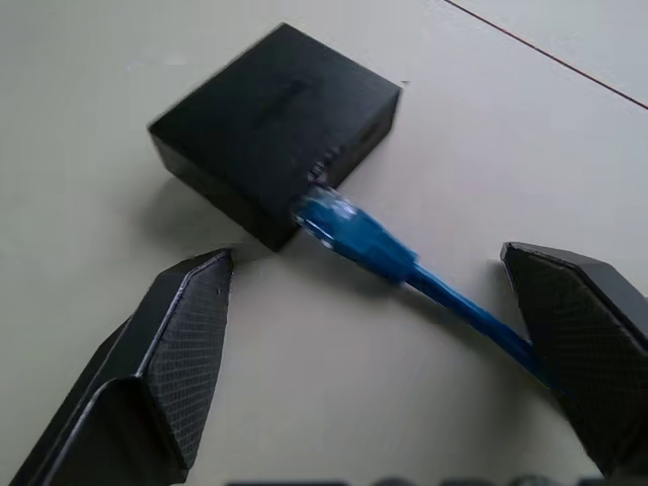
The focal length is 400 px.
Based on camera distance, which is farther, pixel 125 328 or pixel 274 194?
pixel 274 194

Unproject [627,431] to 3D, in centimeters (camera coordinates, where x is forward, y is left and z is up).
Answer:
(6.3, -4.9, -3.0)

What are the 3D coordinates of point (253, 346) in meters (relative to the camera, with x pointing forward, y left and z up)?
(0.094, 0.015, -0.025)

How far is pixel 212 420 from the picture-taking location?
0.086 metres

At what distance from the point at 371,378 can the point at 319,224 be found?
38mm

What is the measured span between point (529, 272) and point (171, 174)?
0.317 ft

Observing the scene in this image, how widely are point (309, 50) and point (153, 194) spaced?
0.198ft

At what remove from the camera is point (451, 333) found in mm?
96

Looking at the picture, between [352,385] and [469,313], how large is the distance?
0.032 m

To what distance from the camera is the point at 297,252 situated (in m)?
0.106

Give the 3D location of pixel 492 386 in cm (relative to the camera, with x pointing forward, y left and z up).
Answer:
(9.0, -3.9, -3.3)

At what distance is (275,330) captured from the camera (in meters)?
0.097

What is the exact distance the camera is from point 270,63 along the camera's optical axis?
11.1 centimetres

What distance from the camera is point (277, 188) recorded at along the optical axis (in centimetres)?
9.2

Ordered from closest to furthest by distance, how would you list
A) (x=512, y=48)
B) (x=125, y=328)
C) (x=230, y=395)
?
(x=125, y=328), (x=230, y=395), (x=512, y=48)

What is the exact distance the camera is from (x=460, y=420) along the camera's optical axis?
0.284ft

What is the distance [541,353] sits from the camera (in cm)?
8.1

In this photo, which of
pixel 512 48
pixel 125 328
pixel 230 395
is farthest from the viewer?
pixel 512 48

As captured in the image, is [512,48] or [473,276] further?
[512,48]

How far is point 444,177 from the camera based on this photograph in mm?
117

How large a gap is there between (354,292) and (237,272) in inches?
1.21

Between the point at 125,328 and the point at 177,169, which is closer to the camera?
the point at 125,328

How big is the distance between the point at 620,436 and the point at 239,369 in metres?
0.072
